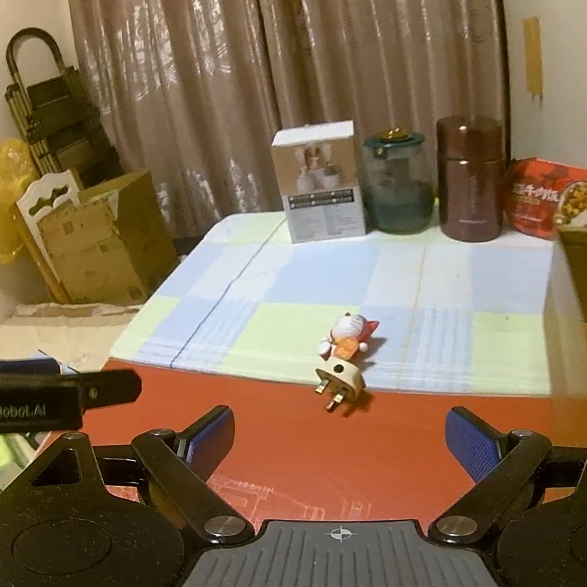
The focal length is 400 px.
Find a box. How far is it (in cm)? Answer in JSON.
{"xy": [316, 166], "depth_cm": 59.8}
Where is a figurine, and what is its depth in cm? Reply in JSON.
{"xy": [351, 331], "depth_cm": 42.9}
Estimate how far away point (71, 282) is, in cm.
120.1
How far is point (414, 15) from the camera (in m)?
1.073
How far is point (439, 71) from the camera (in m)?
1.173
